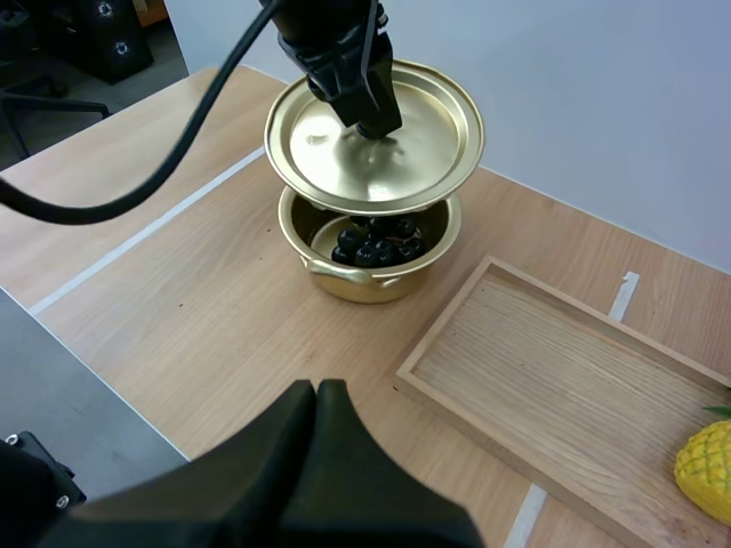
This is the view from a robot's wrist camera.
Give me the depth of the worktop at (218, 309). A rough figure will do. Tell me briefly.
Along the camera's viewing axis, the worktop at (218, 309) is 0.41 m out.
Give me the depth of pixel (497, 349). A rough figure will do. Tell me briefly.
Along the camera's viewing axis, pixel (497, 349) is 0.38 m out.
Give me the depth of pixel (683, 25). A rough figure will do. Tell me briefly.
Along the camera's viewing axis, pixel (683, 25) is 0.34 m out.
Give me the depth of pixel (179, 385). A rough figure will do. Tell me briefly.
Along the camera's viewing axis, pixel (179, 385) is 0.37 m out.
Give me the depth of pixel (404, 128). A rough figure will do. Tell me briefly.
Along the camera's viewing axis, pixel (404, 128) is 0.34 m out.
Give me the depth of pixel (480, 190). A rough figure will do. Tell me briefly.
Along the camera's viewing axis, pixel (480, 190) is 0.52 m out.
